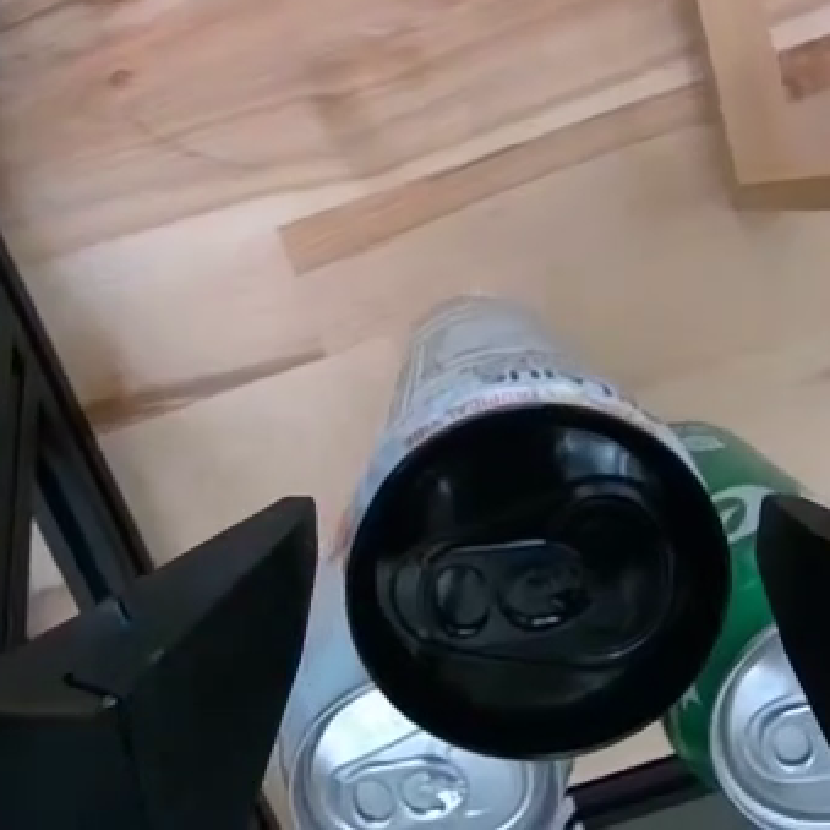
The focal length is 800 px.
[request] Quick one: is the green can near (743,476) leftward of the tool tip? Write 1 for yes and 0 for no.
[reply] 0
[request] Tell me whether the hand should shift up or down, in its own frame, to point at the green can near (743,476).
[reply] down
